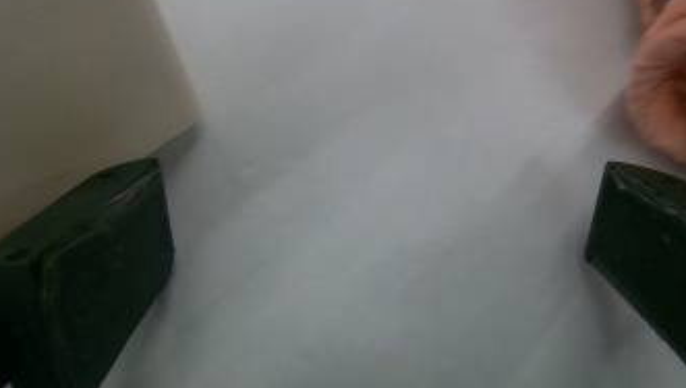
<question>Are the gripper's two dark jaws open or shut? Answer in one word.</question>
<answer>Open</answer>
<question>Estimate how far from the lens the spot at pixel (23,75) is. Reply in plain English.</question>
<answer>Approximately 6.8 centimeters.</answer>
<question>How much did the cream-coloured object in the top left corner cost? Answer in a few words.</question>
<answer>Can't tell from the photo.</answer>
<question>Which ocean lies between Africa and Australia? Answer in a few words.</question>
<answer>The Indian Ocean</answer>
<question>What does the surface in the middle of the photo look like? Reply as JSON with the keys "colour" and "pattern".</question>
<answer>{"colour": "light grey", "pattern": "plain"}</answer>
